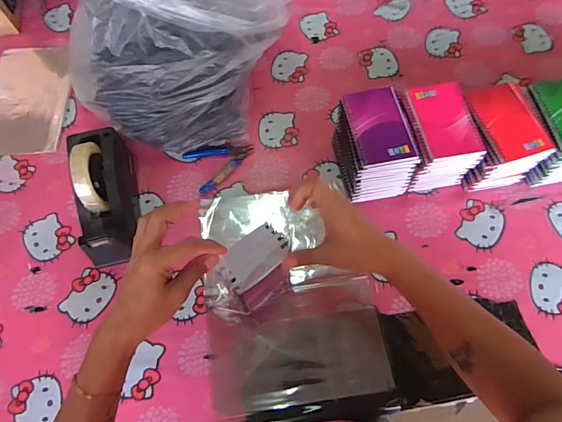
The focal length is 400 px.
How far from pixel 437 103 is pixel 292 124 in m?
0.256

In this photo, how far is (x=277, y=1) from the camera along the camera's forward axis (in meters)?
0.661

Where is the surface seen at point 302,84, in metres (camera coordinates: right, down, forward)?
(0.043, -0.250, 0.790)

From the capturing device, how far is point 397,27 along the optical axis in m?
0.842

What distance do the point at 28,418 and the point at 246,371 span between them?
312 millimetres

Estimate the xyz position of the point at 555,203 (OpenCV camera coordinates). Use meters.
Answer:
(0.470, -0.014, 0.681)

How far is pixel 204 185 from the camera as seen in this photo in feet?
2.282

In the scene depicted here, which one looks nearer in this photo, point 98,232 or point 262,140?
point 98,232

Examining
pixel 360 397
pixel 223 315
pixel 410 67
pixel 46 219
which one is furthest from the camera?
pixel 410 67

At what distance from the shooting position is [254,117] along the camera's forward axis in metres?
0.757

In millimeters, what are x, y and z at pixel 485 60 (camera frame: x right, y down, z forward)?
(417, -308, 813)

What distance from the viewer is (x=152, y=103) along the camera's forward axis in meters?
0.637

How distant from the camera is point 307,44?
82.9 centimetres

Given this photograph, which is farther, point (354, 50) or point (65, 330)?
point (354, 50)

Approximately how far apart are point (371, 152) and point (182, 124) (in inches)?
12.70

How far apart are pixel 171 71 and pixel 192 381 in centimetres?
46.2

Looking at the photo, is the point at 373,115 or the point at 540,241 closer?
the point at 373,115

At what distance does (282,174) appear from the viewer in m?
0.708

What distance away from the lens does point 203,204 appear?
0.665 metres

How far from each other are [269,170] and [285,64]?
0.246 m

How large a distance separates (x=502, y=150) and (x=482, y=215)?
0.413ft

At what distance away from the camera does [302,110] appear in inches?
30.06

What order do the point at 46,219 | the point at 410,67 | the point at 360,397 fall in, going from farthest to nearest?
the point at 410,67
the point at 46,219
the point at 360,397
